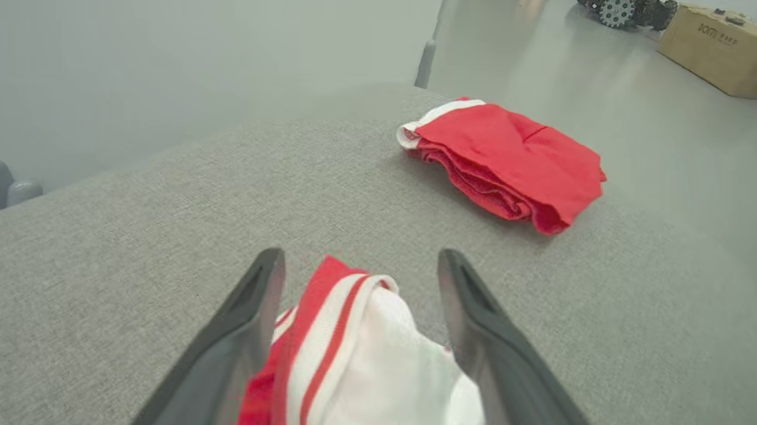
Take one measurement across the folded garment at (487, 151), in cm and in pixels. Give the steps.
Real size: about 14.9 cm
Opposite edges: (422, 116), (588, 206)
Apparent size = sqrt((588 - 422)^2 + (206 - 116)^2) = 189 px
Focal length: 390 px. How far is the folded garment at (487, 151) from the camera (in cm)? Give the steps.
Depth = focal length * real size / apparent size = 390 * 14.9 / 189 = 30.7 cm
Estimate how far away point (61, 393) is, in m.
0.152
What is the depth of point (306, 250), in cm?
24.6
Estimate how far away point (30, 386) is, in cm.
15.1
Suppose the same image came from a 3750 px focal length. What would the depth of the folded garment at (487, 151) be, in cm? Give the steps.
Depth = focal length * real size / apparent size = 3750 * 14.9 / 189 = 295.6 cm
